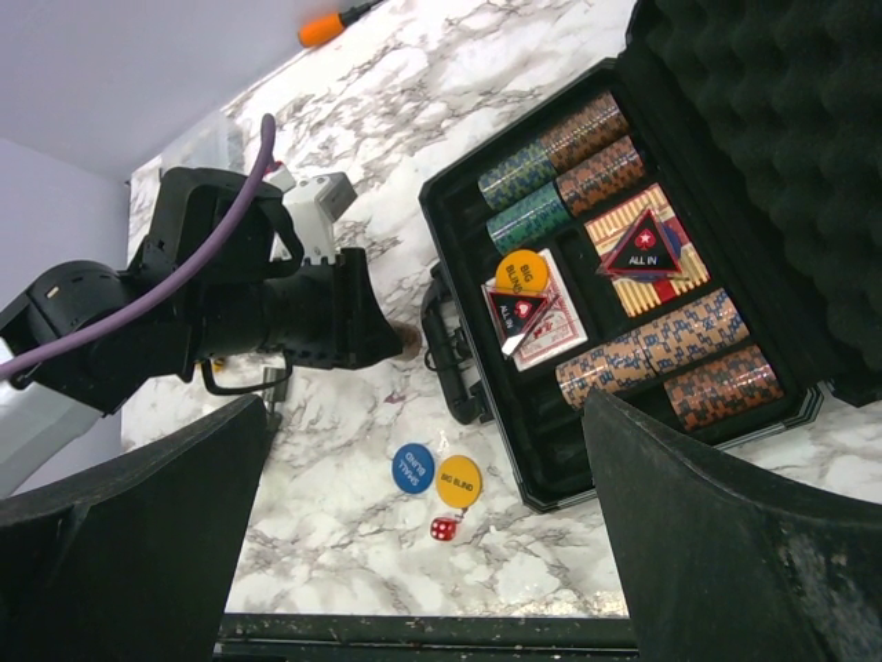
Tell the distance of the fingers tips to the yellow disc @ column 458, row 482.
37.3 cm
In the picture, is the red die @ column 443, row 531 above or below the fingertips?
below
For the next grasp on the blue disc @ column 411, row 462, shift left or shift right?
left
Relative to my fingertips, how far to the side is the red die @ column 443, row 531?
right by 0.4 cm
